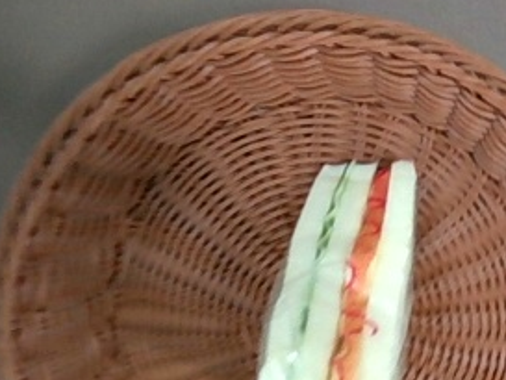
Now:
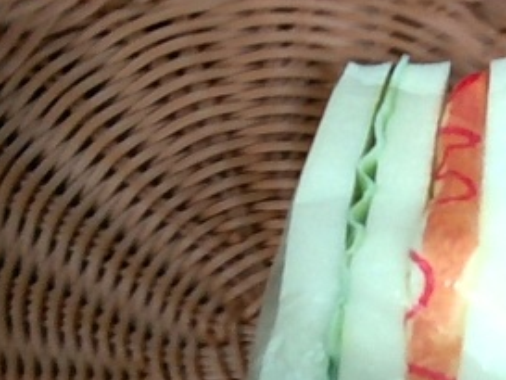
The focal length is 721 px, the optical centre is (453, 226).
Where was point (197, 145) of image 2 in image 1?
[263, 202]
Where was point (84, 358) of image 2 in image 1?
[204, 325]
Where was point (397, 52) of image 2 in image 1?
[371, 143]
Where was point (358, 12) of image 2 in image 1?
[348, 123]
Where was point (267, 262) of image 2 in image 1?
hidden
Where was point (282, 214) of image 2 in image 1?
hidden
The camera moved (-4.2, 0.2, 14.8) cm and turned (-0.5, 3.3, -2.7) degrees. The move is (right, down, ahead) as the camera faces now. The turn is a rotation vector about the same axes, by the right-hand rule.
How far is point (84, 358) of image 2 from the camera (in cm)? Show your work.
In image 1: (204, 325)
Lens distortion: small
With the camera's turn undone = (204, 325) rotated by (0.5, -3.3, 2.7) degrees = (152, 308)
Shift in x = 152 - 84 = 68 px
Pixels from centre = 152 - 453 = -301 px
Depth = (focal length × move right - pixels from centre × move ahead) / shift = (721 × (-4.2) - (-301) × 14.8) / 68 = (-3028.2 - (-4454.8)) / 68 = 1426.6 / 68 = 21.0 cm
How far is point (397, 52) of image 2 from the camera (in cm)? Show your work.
In image 1: (371, 143)
Lens distortion: small
With the camera's turn undone = (371, 143) rotated by (0.5, -3.3, 2.7) degrees = (333, 131)
Shift in y = 131 - 52 = 79 px
Pixels from centre = 131 - 226 = -95 px
Depth = (focal length × move down - pixels from centre × move ahead) / shift = (721 × 0.2 - (-95) × 14.8) / 79 = (144.2 - (-1406)) / 79 = 1550.2 / 79 = 19.6 cm
